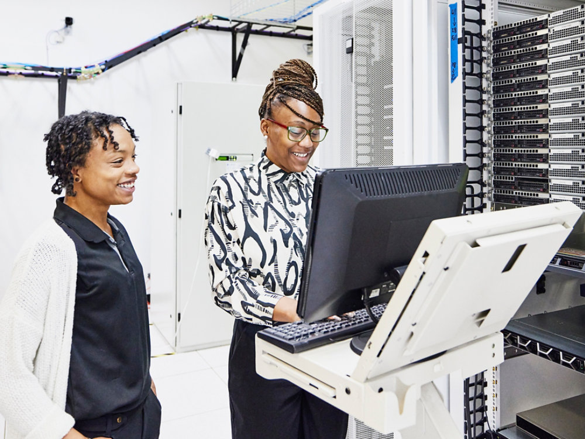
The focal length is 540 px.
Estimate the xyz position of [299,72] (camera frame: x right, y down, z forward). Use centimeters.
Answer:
(2, -40, 147)

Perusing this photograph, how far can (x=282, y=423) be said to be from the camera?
4.47 feet

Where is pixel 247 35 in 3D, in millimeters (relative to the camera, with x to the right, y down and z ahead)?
(-394, -1622, 4750)

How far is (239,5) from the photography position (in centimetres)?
457

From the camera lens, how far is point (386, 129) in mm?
1981

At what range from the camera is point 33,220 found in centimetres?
433

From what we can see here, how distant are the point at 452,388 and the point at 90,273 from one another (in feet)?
4.50

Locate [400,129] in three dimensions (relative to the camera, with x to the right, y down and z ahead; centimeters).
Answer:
(37, -31, 184)

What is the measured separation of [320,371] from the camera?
0.89m

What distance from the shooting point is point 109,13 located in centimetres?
445

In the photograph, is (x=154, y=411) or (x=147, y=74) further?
(x=147, y=74)

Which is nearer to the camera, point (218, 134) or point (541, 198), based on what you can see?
point (541, 198)

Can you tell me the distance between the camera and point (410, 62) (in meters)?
1.84

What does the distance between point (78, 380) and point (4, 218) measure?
362 cm

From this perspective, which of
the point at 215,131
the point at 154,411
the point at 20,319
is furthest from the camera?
the point at 215,131

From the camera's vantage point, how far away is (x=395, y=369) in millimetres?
876

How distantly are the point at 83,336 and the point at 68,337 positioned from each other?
6cm

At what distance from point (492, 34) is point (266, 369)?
1.42 meters

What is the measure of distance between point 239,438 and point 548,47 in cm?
145

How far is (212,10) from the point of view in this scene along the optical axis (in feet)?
15.7

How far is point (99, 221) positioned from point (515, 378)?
1.61 metres

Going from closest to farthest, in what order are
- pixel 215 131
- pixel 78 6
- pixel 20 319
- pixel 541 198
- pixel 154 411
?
pixel 20 319, pixel 154 411, pixel 541 198, pixel 215 131, pixel 78 6

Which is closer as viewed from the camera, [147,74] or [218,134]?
[218,134]
